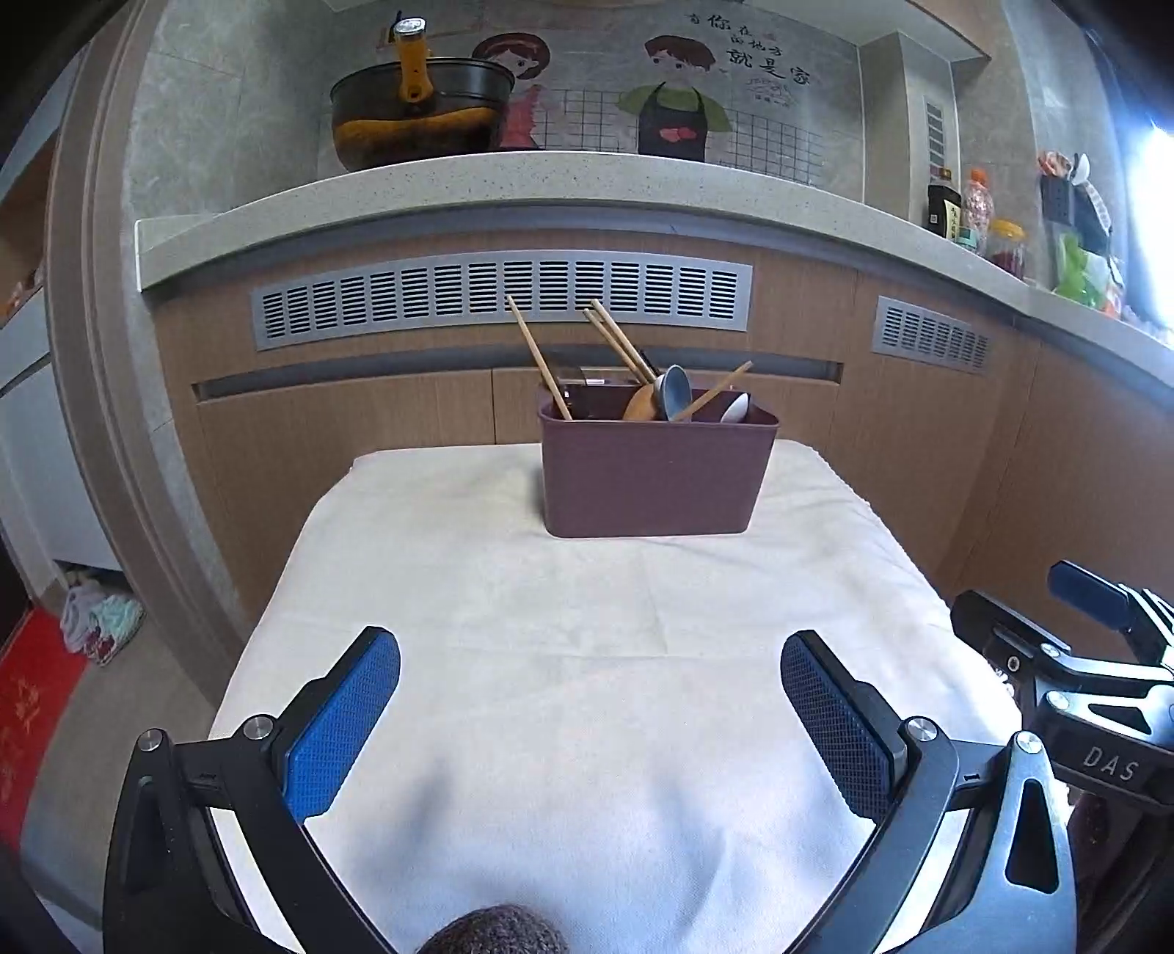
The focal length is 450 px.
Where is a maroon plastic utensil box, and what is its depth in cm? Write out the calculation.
Pixel: (613, 478)
Edge pixels: (542, 461), (767, 461)
Size in the image = 767 - 542 = 225 px
Actual size ≈ 17.6 cm
Depth = focal length × actual size / size in the image = 450 × 17.6 / 225 = 35.2 cm
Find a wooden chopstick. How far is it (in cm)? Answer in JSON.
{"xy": [682, 412], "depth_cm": 31.5}
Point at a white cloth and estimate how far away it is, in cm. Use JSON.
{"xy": [588, 746], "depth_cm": 20.8}
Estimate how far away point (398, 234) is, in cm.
38.6
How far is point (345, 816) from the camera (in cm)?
15.6
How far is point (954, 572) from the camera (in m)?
0.68
